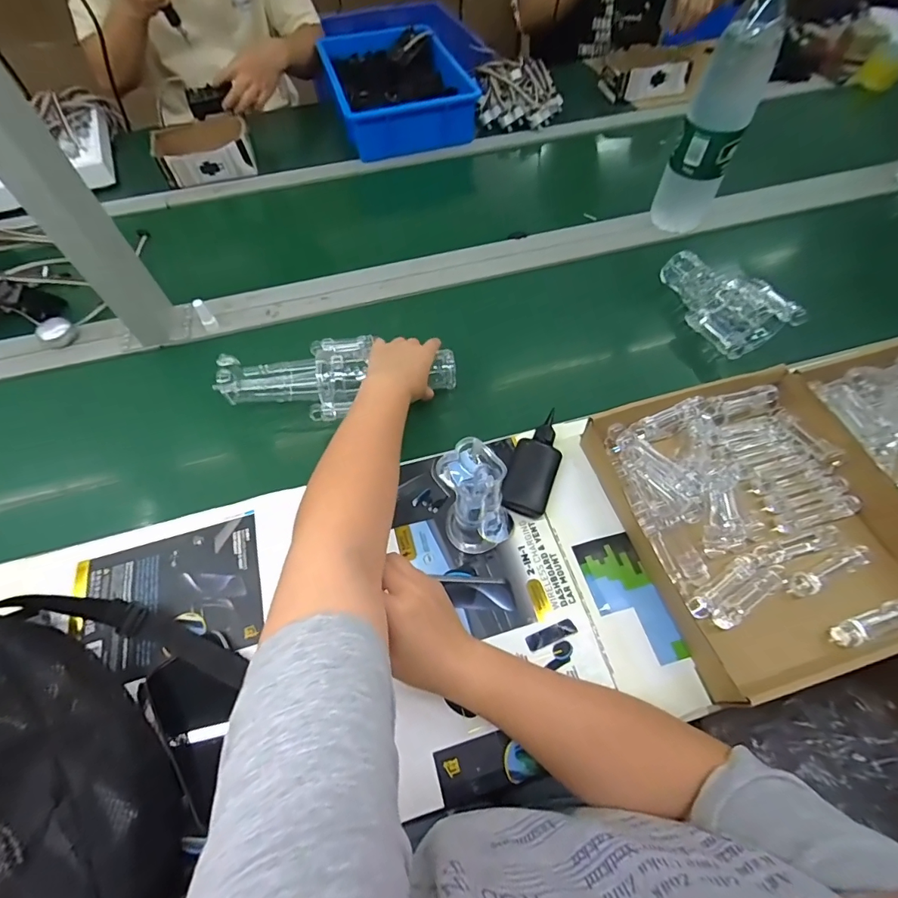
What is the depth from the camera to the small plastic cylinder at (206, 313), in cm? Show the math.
Opposite edges: (196, 299), (213, 330)
Physical span across the line of sight ≈ 5.4 cm
Apparent span = sqrt((213 - 196)^2 + (330 - 299)^2) = 35 px
Focal length ≈ 440 px
Depth = focal length * physical span / apparent span = 440 * 5.4 / 35 = 67.9 cm
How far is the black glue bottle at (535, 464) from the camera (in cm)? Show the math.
Opposite edges: (552, 409), (519, 515)
Physical span across the line of sight ≈ 13.4 cm
Apparent span = sqrt((552 - 519)^2 + (515 - 409)^2) = 111 px
Depth = focal length * physical span / apparent span = 440 * 13.4 / 111 = 53.1 cm
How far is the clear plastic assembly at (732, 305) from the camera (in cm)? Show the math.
Opposite edges: (665, 263), (771, 337)
Physical span across the line of sight ≈ 19.2 cm
Apparent span = sqrt((771 - 665)^2 + (337 - 263)^2) = 129 px
Depth = focal length * physical span / apparent span = 440 * 19.2 / 129 = 65.5 cm
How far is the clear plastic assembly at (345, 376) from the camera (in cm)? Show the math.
Opposite edges: (215, 390), (453, 353)
Physical span across the line of sight ≈ 31.6 cm
Apparent span = sqrt((453 - 215)^2 + (390 - 353)^2) = 241 px
Depth = focal length * physical span / apparent span = 440 * 31.6 / 241 = 57.7 cm
